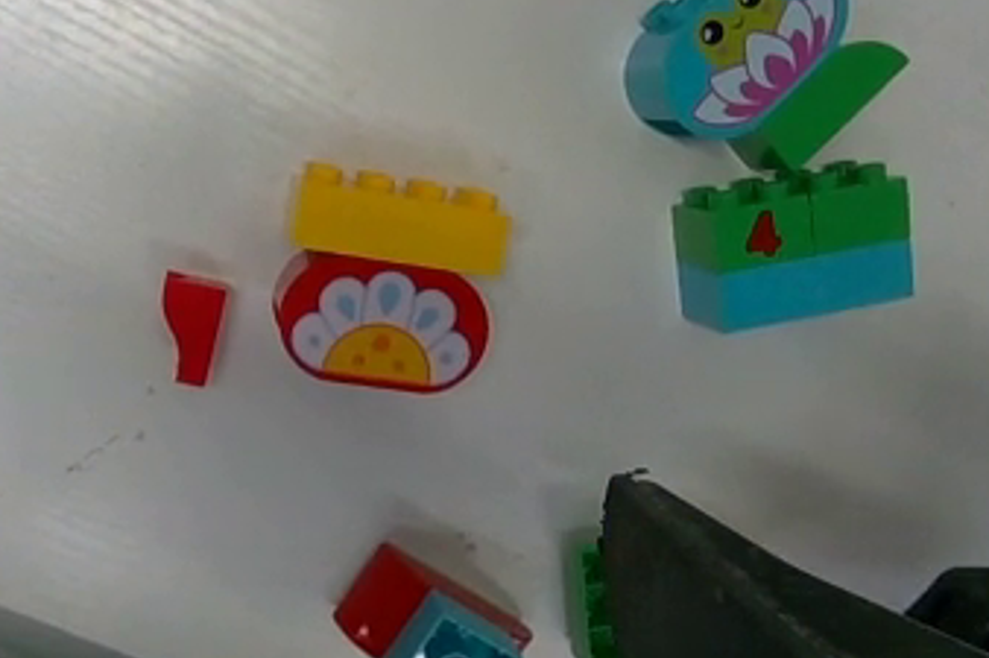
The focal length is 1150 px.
Sideways distance, fingertips to the green leaf at (835, 103)? Answer in inches. -> Right by 6.1 inches
In gripper-forward terms, how far away is the green-and-teal brick at (794, 241) from the tips? Answer in inches. -> 6.8 inches
Determine if the end effector, advanced 5.1 inches along its pointing direction, would still be short of the green leaf at (835, 103). Reply YES or NO. -> YES
